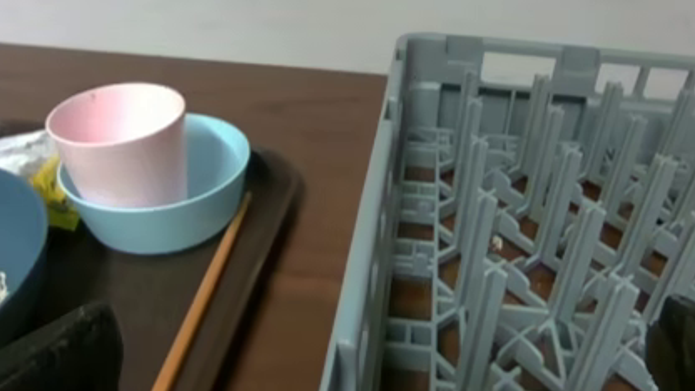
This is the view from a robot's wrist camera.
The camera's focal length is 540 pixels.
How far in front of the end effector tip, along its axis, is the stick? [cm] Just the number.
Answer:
16
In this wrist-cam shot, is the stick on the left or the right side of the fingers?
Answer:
left
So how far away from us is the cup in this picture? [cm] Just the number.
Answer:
29
